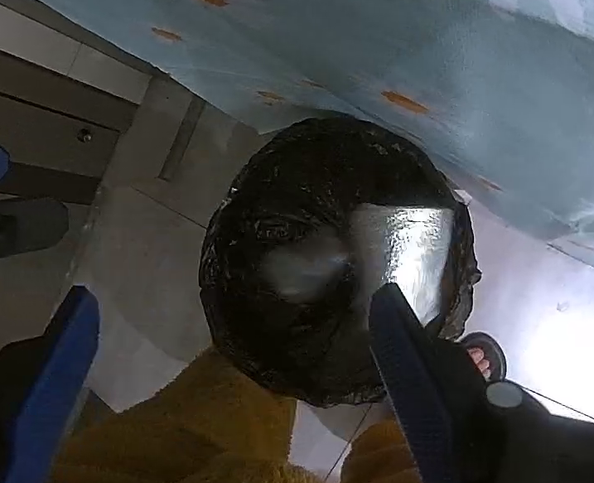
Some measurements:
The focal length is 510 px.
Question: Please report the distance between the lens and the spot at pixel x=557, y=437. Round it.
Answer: about 3 inches

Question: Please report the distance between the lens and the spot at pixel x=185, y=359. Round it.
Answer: about 43 inches

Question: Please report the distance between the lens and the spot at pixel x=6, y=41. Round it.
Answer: about 29 inches

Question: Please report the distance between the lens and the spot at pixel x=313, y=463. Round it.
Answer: about 39 inches

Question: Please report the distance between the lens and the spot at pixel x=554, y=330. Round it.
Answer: about 34 inches

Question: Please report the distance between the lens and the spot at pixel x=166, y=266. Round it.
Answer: about 44 inches

